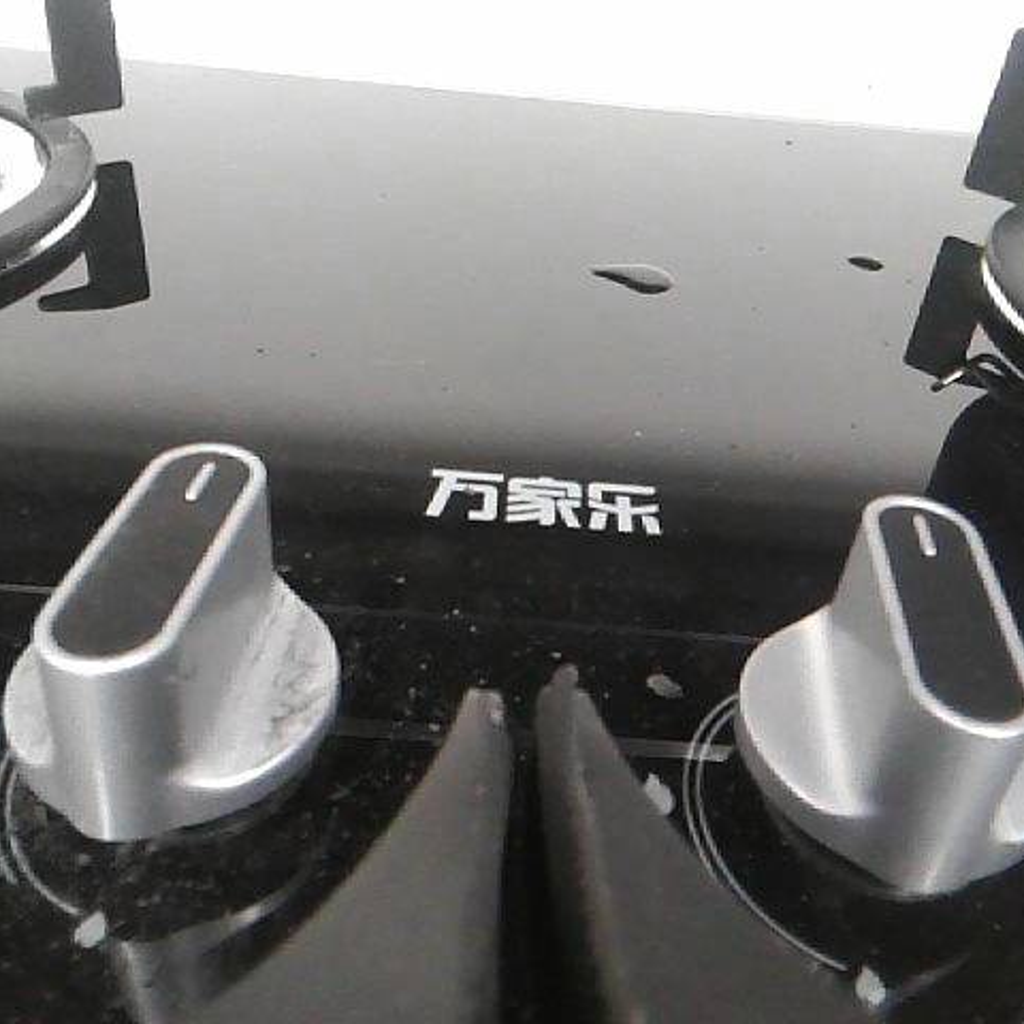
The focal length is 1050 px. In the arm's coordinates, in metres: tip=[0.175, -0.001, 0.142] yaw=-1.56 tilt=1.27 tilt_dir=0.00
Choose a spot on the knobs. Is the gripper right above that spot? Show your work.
Knobs: pixel (176, 641)
Spot straight below the gripper: (499, 939)
Gap right in the picture ≈ -0.041 m
Gap up in the picture ≈ 0.013 m
Picture right, in the arm's axes = (cos(yaw), sin(yaw)) = (cos(-1.56), sin(-1.56)) = (0.011, -1.000)
Picture up, in the arm's axes = (-sin(yaw), cos(yaw)) = (1.000, 0.011)
Move = gap right * picture right + gap up * picture up = -0.041 * (0.011, -1.000) + 0.013 * (1.000, 0.011) = (0.013, 0.041) m
Goal = tip + move = (0.175, -0.001) + (0.013, 0.041) = (0.188, 0.040) m
Distance to move = sqrt(0.013^2 + 0.041^2) = 0.043 m
Lined up (within 0.02 m)? 0.043 >= 0.02, so no
